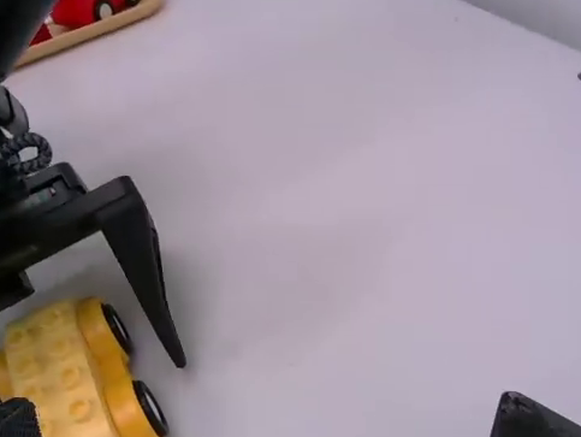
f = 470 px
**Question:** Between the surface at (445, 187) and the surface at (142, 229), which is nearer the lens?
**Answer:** surface at (142, 229)

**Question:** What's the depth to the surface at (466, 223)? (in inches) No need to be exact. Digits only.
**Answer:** 11

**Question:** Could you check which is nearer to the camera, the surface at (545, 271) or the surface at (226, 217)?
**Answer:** surface at (545, 271)

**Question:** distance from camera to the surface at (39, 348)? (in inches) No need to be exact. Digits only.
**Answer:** 8

